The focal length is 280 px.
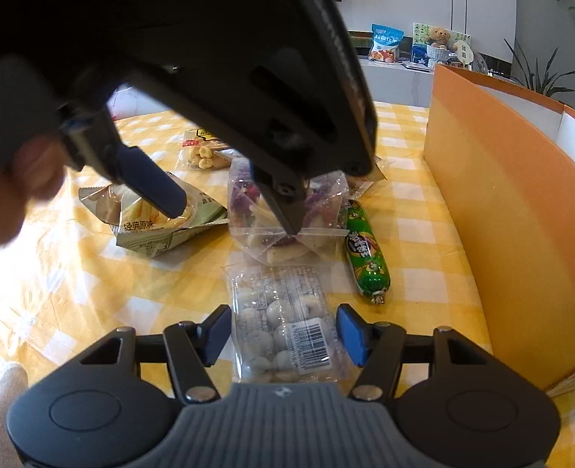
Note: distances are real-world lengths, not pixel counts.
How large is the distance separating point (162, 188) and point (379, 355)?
4.98 inches

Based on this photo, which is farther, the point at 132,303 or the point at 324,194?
the point at 132,303

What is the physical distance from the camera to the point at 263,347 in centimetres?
11.8

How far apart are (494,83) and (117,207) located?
39.2 centimetres

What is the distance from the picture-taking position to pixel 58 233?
247mm

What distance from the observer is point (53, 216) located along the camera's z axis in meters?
0.28

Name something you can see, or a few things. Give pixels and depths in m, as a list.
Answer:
- whole green sausage (365, 250): 0.173 m
- checked worktop (100, 292): 0.183 m
- mixed vegetable-chip bag (324, 210): 0.154 m
- orange box (498, 216): 0.152 m

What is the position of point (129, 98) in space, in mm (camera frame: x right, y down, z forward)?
(-1133, -989, 1668)

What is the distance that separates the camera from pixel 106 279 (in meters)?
0.19

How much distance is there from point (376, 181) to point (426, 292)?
12.4 cm

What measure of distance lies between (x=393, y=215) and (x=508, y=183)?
10.3 centimetres

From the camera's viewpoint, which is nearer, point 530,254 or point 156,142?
point 530,254

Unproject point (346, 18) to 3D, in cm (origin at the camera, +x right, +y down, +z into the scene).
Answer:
(35.2, -129.4, 132.5)

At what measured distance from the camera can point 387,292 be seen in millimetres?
172

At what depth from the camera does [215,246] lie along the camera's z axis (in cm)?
21.3

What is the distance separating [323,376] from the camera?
10.8cm

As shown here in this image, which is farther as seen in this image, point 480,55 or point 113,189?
point 480,55

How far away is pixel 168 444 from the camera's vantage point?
41 millimetres
